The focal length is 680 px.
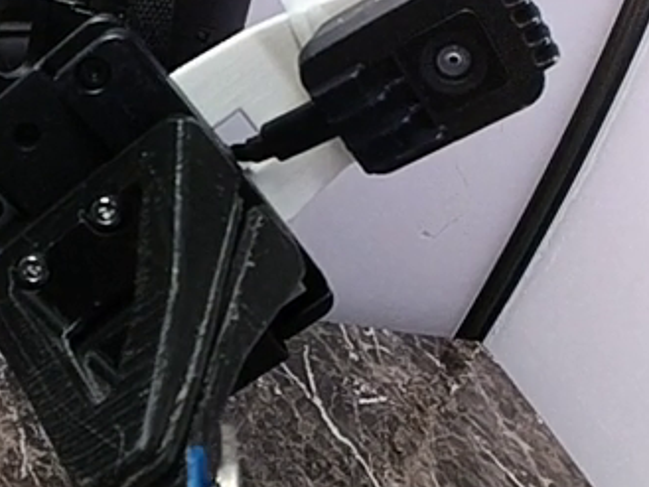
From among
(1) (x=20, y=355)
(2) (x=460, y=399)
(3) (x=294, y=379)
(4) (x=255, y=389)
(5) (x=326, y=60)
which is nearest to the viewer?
(1) (x=20, y=355)

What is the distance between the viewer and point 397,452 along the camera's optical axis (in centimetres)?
60.6

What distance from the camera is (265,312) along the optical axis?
0.436 feet

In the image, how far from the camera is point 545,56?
0.140m

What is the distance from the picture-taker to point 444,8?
0.441 feet

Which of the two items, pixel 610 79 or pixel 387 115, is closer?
pixel 387 115

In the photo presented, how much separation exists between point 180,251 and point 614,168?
791 millimetres

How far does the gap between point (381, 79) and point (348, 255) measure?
66.4 centimetres

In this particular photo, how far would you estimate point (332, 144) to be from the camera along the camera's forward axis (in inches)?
6.99

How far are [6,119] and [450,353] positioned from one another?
2.436 ft

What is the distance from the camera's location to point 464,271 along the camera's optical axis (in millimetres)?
903

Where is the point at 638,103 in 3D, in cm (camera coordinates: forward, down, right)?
(77.7, -17.1, 39.6)

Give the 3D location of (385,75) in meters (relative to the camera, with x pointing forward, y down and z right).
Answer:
(0.144, -0.036, 0.014)

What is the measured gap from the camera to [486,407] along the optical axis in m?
0.752

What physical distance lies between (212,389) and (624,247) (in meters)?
0.761

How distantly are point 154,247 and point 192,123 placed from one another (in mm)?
34

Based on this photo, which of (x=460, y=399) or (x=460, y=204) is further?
(x=460, y=204)

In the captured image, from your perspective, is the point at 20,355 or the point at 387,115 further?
the point at 387,115

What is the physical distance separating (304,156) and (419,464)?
49.2 centimetres

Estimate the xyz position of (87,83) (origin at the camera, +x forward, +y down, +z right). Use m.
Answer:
(0.137, -0.035, -0.050)

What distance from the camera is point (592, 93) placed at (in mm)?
818

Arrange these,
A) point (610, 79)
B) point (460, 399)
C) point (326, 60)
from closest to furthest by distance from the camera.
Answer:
point (326, 60) → point (460, 399) → point (610, 79)

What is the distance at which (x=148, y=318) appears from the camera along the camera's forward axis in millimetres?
107
